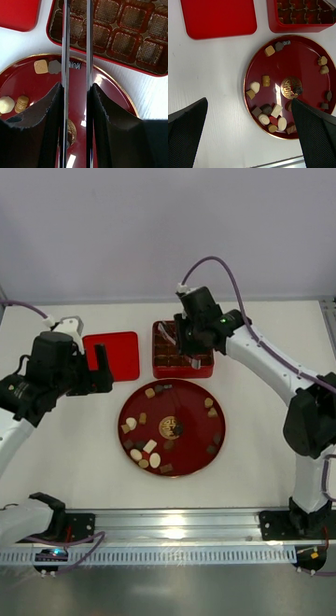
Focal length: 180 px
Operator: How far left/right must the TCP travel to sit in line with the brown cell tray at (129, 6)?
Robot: For the brown cell tray at (129, 6): 7.8 cm right.
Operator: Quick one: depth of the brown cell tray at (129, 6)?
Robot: Roughly 27.3 cm.
